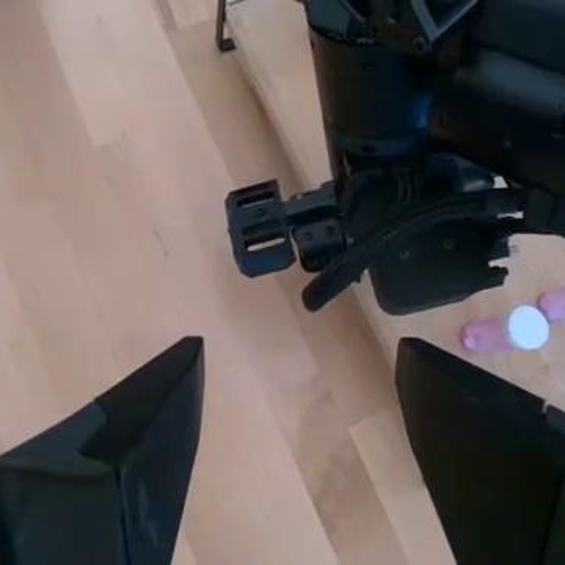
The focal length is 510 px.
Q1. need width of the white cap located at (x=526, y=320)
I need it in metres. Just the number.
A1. 0.026

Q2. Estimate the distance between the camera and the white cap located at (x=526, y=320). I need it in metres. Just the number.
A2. 0.307

